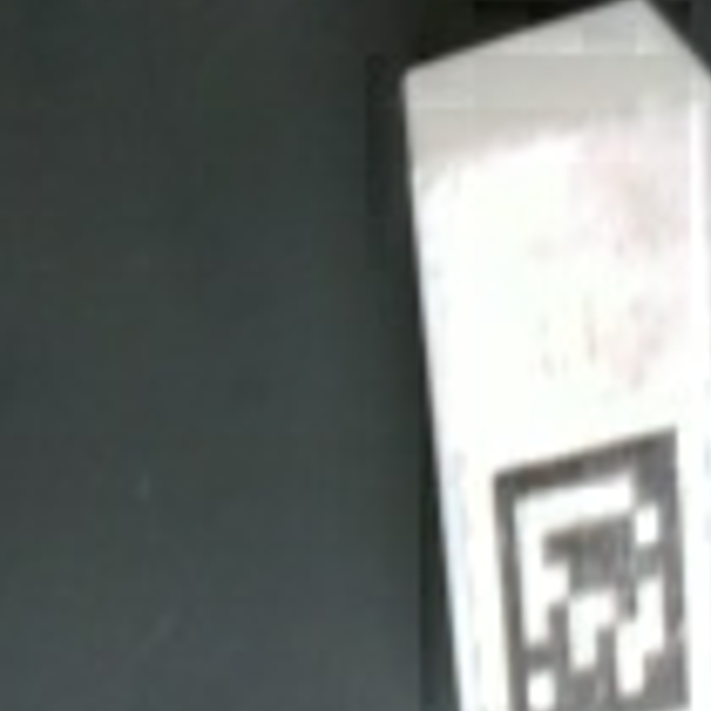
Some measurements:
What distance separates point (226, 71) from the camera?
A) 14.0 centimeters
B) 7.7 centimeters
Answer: A) 14.0 centimeters
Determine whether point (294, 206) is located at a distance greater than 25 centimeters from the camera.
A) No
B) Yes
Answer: A) No
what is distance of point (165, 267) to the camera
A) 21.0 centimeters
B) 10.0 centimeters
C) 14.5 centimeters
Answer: C) 14.5 centimeters
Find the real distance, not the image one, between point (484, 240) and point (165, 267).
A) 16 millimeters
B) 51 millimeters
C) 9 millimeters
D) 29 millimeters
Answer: B) 51 millimeters
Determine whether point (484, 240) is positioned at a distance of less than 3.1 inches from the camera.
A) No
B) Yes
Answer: A) No
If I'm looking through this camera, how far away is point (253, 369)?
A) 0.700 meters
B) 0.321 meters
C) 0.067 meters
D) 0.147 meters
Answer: D) 0.147 meters
